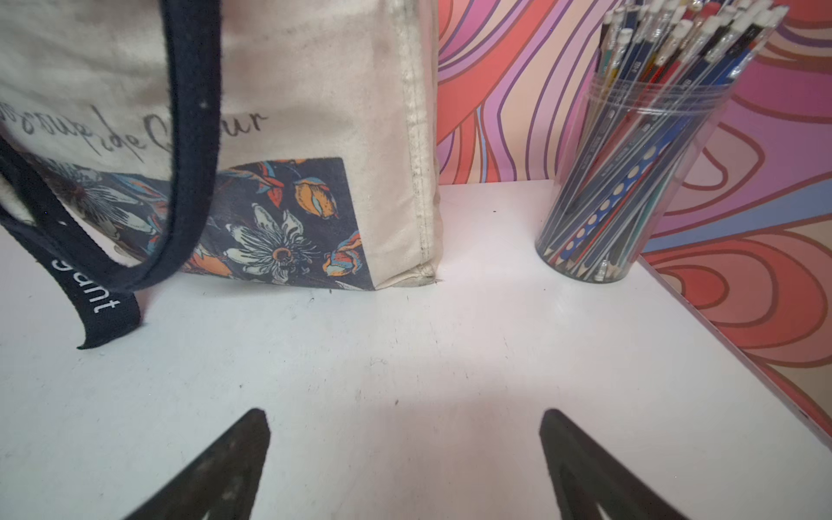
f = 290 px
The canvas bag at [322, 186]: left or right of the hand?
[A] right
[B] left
B
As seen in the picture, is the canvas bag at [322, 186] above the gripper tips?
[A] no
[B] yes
B
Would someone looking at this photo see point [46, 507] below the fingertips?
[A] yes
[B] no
A
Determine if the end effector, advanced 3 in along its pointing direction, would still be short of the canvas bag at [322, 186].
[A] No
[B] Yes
B
